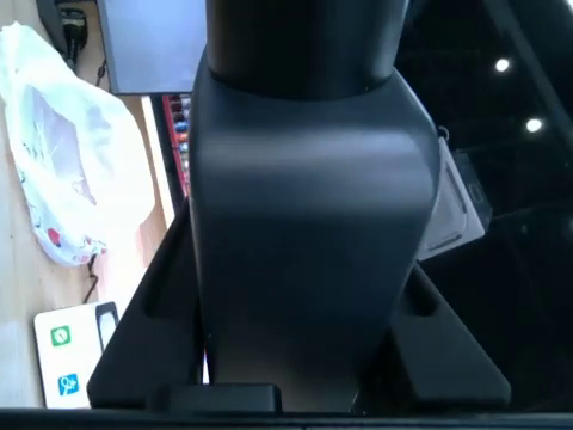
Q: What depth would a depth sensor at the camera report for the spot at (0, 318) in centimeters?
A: 30 centimetres
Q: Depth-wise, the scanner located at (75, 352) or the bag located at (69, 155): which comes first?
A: the scanner
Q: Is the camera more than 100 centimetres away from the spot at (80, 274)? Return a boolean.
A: false
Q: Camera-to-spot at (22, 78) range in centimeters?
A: 43 centimetres
